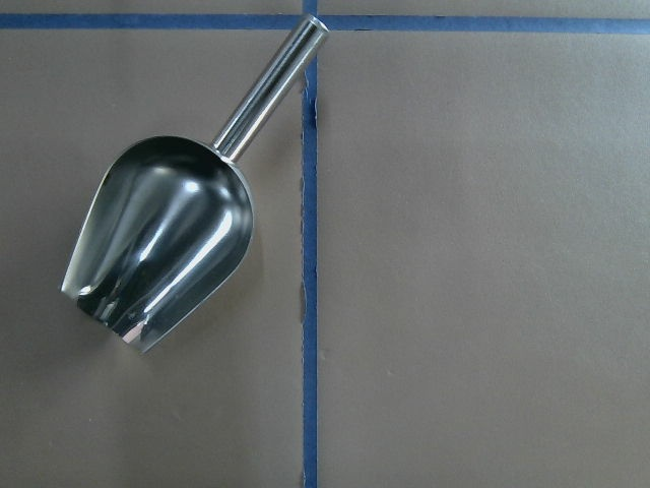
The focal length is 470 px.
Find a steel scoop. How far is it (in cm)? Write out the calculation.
Position in the image: (166, 236)
Edge pixels: (99, 319), (317, 19)
Size in pixels = √((317 − 99)² + (319 − 19)²) = 371 px
Actual size ≈ 23.5 cm
Depth = focal length × actual size / size in pixels = 470 × 23.5 / 371 = 29.8 cm
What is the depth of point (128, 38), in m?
0.320
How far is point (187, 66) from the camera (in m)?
0.322
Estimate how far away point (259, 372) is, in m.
0.335
